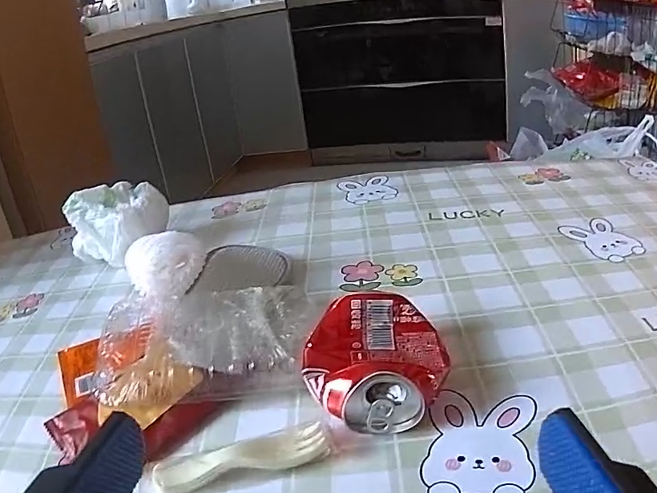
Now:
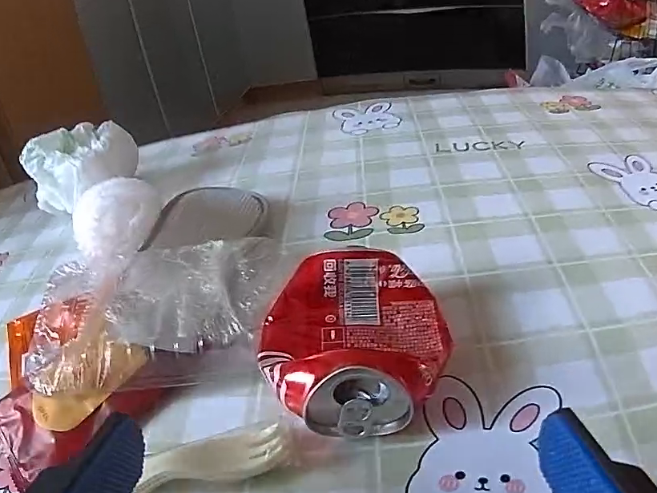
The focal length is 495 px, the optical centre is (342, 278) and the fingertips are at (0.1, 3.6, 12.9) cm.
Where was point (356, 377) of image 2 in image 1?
[384, 381]
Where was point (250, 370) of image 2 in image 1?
[289, 388]
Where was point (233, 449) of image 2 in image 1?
[282, 444]
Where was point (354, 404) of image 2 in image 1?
[380, 403]
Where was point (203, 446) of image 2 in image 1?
[256, 442]
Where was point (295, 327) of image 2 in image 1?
[330, 351]
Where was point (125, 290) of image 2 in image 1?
[181, 323]
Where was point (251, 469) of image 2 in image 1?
[298, 458]
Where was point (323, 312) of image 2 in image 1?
[350, 340]
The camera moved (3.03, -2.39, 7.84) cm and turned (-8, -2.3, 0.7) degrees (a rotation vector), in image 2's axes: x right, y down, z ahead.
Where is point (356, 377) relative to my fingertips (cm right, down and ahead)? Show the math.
Same point in image 1: (384, 381)
Lens distortion: small
With the camera's turn undone = (384, 381) rotated by (8, 2.3, -0.7) degrees = (404, 310)
Shift in y = 310 - 377 = -67 px
Pixels from centre = 310 - 278 = 32 px
Depth = (focal length * move down - pixels from centre * move ahead) / shift = (495 * (-2.39) - 32 * 7.84) / (-67) = (-1183.05 - 250.88) / (-67) = -1433.93 / (-67) = 21.4 cm
Right of the camera = (x - centre x) * depth / focal length = (356 - 342) * 21.4 / 495 = 0.6 cm
Down from the camera = (y - centre y) * depth / focal length = (377 - 278) * 21.4 / 495 = 4.3 cm
From the fingertips = (right, down, depth) - fingertips = (0.6, 4.3, 21.4) - (0.1, 3.6, 12.9) = (0.5, 0.7, 8.5) cm
Is that point where the fingertips would close? no
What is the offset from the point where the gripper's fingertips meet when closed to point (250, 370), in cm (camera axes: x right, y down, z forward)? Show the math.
Same point in image 1: (289, 388)
Lens distortion: small
With the camera's turn undone = (289, 388) rotated by (8, 2.3, -0.7) degrees = (311, 317)
Shift in x = 311 - 250 = 61 px
Pixels from centre = 311 - 342 = -31 px
Depth = (focal length * move right - pixels from centre * move ahead) / shift = (495 * 3.03 - (-31) * 7.84) / 61 = (1499.85 - (-243.04)) / 61 = 1742.89 / 61 = 28.6 cm
Right of the camera: about -5.5 cm
Down from the camera: about 5.4 cm
From the fingertips = (right, down, depth) - fingertips = (-5.5, 5.4, 28.6) - (0.1, 3.6, 12.9) = (-5.6, 1.8, 15.7) cm
Is that point where the fingertips would close? no
